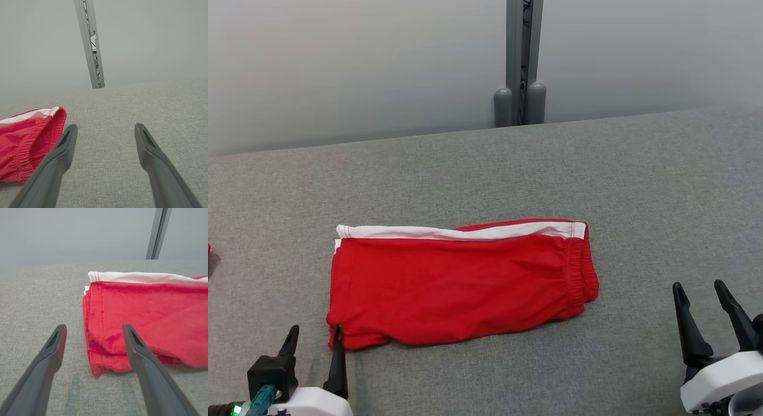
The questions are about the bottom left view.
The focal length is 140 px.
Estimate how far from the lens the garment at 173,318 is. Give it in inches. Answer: 7.0 in.
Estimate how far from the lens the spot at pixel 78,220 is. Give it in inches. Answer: 21.9 in.
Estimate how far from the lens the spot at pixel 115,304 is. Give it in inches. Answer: 8.2 in.
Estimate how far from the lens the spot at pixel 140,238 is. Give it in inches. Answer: 24.9 in.
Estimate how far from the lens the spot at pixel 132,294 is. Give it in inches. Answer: 8.7 in.
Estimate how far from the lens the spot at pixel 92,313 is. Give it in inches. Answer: 7.4 in.
